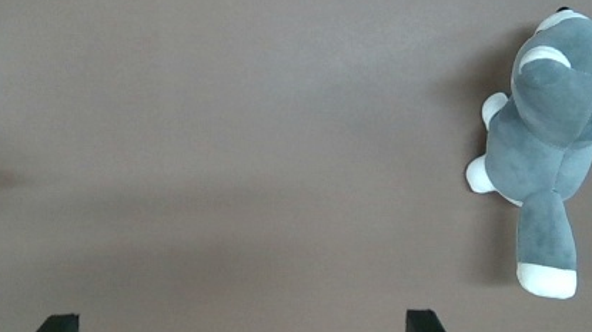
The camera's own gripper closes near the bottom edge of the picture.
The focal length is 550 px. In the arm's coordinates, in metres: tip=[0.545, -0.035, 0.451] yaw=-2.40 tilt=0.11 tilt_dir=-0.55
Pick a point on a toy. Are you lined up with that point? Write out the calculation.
Toy: pixel (582, 79)
Going straight down, the gripper lands at: (279, 168)
Offset right in the picture ~ 0.262 m
Offset up in the picture ~ 0.089 m
Picture right, in the arm's axes = (cos(yaw), sin(yaw)) = (cos(-2.40), sin(-2.40)) = (-0.737, -0.675)
Picture up, in the arm's axes = (-sin(yaw), cos(yaw)) = (0.675, -0.737)
Move = offset right * picture right + offset up * picture up = 0.262 * (-0.737, -0.675) + 0.089 * (0.675, -0.737) = (-0.133, -0.242) m
New position = tip + move = (0.545, -0.035) + (-0.133, -0.242) = (0.412, -0.277) m
Length of the move = sqrt((-0.133)**2 + (-0.242)**2) = 0.276 m
Lined up (within 0.02 m)? 0.276 >= 0.02, so no
